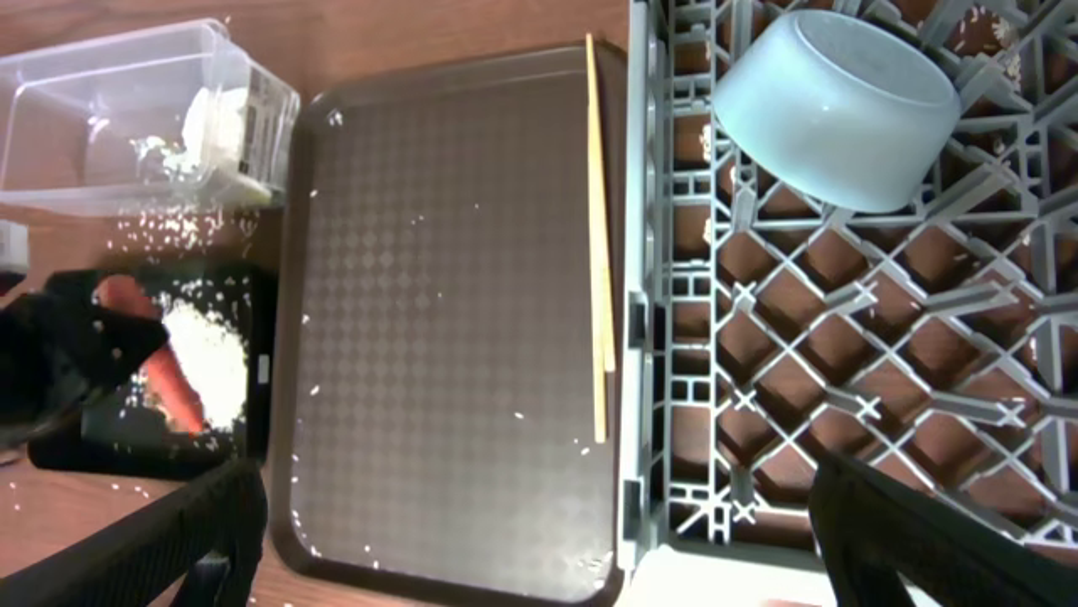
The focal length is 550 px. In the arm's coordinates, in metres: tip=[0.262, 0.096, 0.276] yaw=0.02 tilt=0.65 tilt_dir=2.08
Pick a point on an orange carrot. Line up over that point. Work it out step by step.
Orange carrot: at (122, 295)
Spot straight below the gripper: (678, 408)
Offset right in the image ≈ -0.394 m
Offset up in the image ≈ 0.079 m
Image right, in the arm's axes = (cos(yaw), sin(yaw)) = (cos(0.02), sin(0.02)) = (1.000, 0.020)
Image up, in the arm's axes = (-sin(yaw), cos(yaw)) = (-0.020, 1.000)
Move = offset right * image right + offset up * image up = -0.394 * (1.000, 0.020) + 0.079 * (-0.020, 1.000) = (-0.396, 0.071) m
New position = tip + move = (0.262, 0.096) + (-0.396, 0.071) = (-0.134, 0.167) m
Length of the move = sqrt((-0.396)^2 + 0.071^2) = 0.402 m
Lined up to begin with (within 0.02 m)? 0.402 >= 0.02, so no
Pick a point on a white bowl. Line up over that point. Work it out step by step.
White bowl: at (836, 103)
Spot straight below the gripper: (678, 408)
Offset right in the image ≈ 0.082 m
Offset up in the image ≈ 0.140 m
Image right, in the arm's axes = (cos(yaw), sin(yaw)) = (cos(0.02), sin(0.02)) = (1.000, 0.020)
Image up, in the arm's axes = (-sin(yaw), cos(yaw)) = (-0.020, 1.000)
Move = offset right * image right + offset up * image up = 0.082 * (1.000, 0.020) + 0.140 * (-0.020, 1.000) = (0.079, 0.142) m
New position = tip + move = (0.262, 0.096) + (0.079, 0.142) = (0.341, 0.238) m
Length of the move = sqrt(0.079^2 + 0.142^2) = 0.162 m
Lined up to begin with (within 0.02 m)? 0.162 >= 0.02, so no
